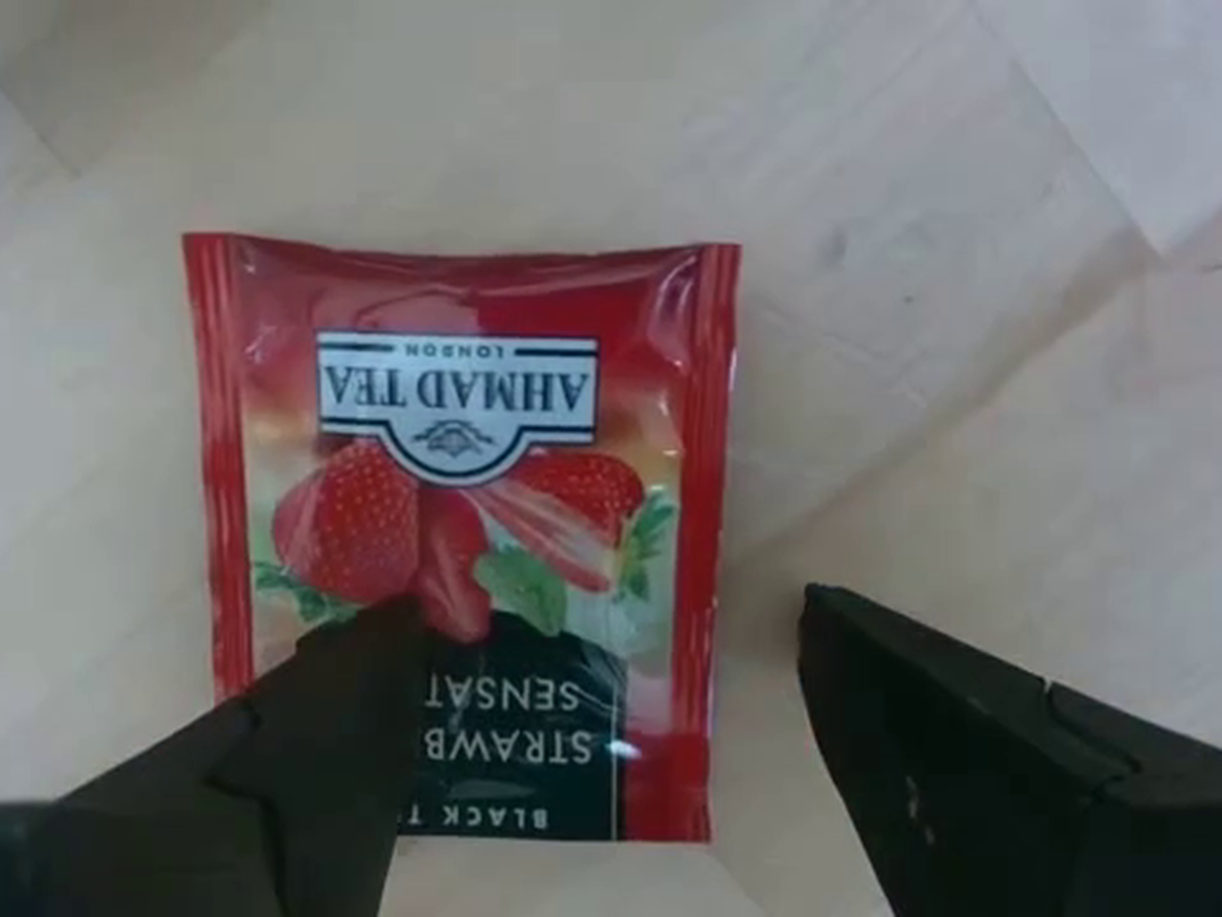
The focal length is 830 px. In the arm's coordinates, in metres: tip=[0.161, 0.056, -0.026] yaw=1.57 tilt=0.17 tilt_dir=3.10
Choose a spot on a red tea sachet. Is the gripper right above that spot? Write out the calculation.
Red tea sachet: pixel (464, 406)
Going straight down, the gripper lands at: (602, 611)
Offset right in the picture ≈ -0.017 m
Offset up in the picture ≈ 0.029 m
Picture right, in the arm's axes = (cos(yaw), sin(yaw)) = (cos(1.57), sin(1.57)) = (0.001, 1.000)
Picture up, in the arm's axes = (-sin(yaw), cos(yaw)) = (-1.000, 0.001)
Move = offset right * picture right + offset up * picture up = -0.017 * (0.001, 1.000) + 0.029 * (-1.000, 0.001) = (-0.029, -0.017) m
New position = tip + move = (0.161, 0.056) + (-0.029, -0.017) = (0.132, 0.039) m
Length of the move = sqrt((-0.029)^2 + (-0.017)^2) = 0.034 m
Lined up (within 0.02 m)? 0.034 >= 0.02, so no
